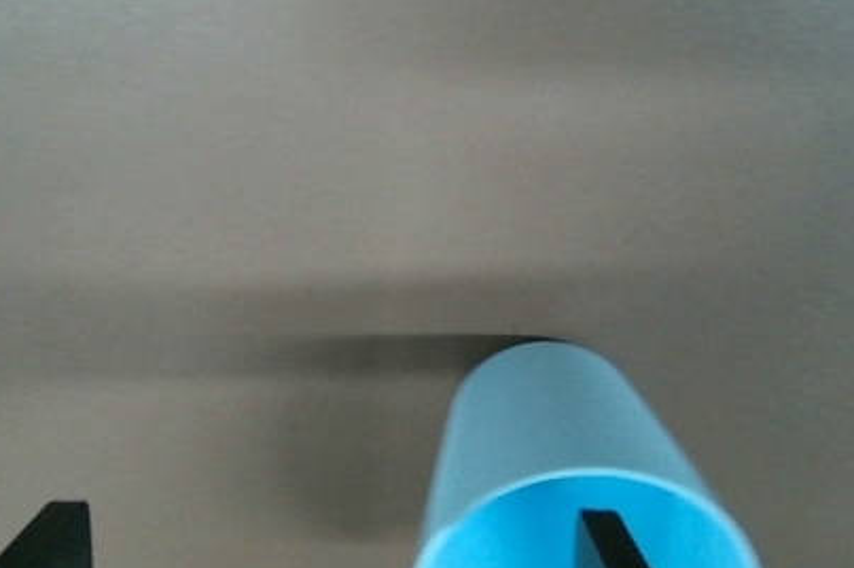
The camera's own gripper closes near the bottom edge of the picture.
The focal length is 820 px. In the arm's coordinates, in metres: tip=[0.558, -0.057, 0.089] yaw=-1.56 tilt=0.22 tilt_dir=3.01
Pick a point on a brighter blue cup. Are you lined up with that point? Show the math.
Brighter blue cup: at (552, 439)
Going straight down, the gripper lands at: (361, 351)
Gap right in the image: about 0.048 m
Gap up in the image: about 0.008 m, ignoring height (the point only appears below the landing spot because of the viewpoint)
Image right, in the arm's axes = (cos(yaw), sin(yaw)) = (cos(-1.56), sin(-1.56)) = (0.011, -1.000)
Image up, in the arm's axes = (-sin(yaw), cos(yaw)) = (1.000, 0.011)
Move = gap right * image right + gap up * image up = 0.048 * (0.011, -1.000) + 0.008 * (1.000, 0.011) = (0.009, -0.048) m
New position = tip + move = (0.558, -0.057) + (0.009, -0.048) = (0.567, -0.105) m
Distance to move = sqrt(0.009^2 + (-0.048)^2) = 0.049 m
Lined up (within 0.02 m)? 0.049 >= 0.02, so no
